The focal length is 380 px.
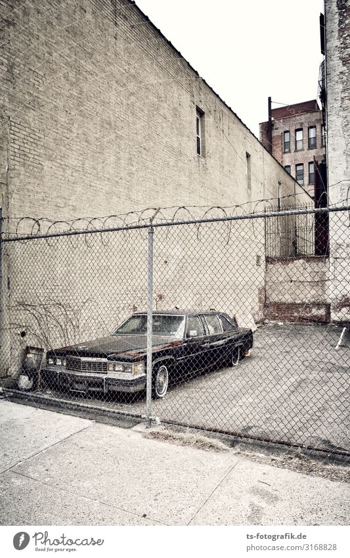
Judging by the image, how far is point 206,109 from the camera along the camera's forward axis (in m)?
15.2

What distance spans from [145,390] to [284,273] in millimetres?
12709

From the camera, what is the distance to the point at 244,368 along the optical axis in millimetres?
8250

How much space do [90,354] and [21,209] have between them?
334 cm

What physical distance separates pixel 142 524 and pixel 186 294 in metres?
10.7

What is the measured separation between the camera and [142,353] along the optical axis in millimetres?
5395

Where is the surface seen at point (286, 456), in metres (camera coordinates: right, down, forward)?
(1.06, 1.68, 3.64)

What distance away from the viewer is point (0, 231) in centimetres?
640

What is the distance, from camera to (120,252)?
32.3 feet

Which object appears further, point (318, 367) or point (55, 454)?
point (318, 367)

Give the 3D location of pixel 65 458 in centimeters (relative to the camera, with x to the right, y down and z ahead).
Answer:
(-104, 170, 365)

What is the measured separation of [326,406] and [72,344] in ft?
17.2

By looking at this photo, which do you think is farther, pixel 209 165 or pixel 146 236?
pixel 209 165

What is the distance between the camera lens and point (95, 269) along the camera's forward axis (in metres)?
8.98

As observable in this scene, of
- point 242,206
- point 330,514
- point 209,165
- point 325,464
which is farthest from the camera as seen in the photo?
point 242,206

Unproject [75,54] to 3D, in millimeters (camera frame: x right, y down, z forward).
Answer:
(-2180, -4922, 8445)

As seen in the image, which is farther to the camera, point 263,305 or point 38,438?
point 263,305

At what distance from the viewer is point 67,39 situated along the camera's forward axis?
8.23 metres

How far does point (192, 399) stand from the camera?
580 centimetres

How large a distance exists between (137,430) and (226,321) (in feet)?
14.0

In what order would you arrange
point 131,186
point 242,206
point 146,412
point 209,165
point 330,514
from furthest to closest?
point 242,206, point 209,165, point 131,186, point 146,412, point 330,514

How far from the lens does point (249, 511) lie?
2723mm

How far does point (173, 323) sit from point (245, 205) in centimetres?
1337
